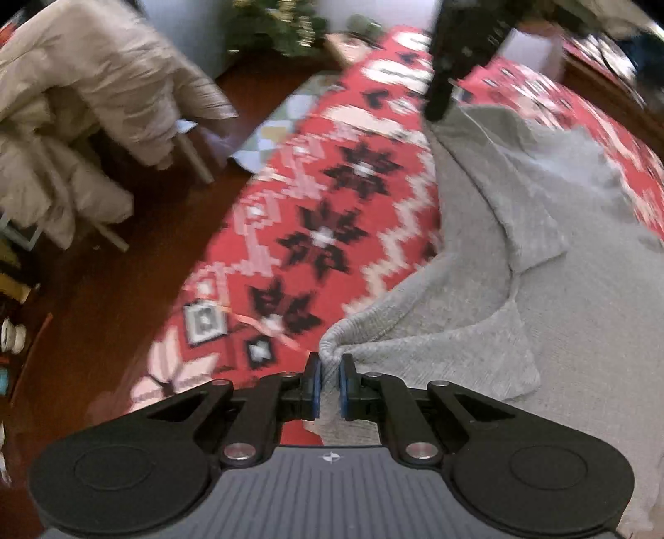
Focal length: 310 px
Of the grey garment located at <539, 290> and pixel <206, 277>, the camera is closer to the grey garment located at <539, 290>.
Of pixel <173, 290> and the red patterned blanket located at <332, 207>, the camera is closer to the red patterned blanket located at <332, 207>.
Of pixel <85, 200> and pixel <217, 205>, the camera is closer to pixel <85, 200>.
Of pixel <529, 256> and pixel <554, 398>, the camera is closer to pixel <554, 398>.
The camera is separated from pixel <559, 248> by 191 millimeters.
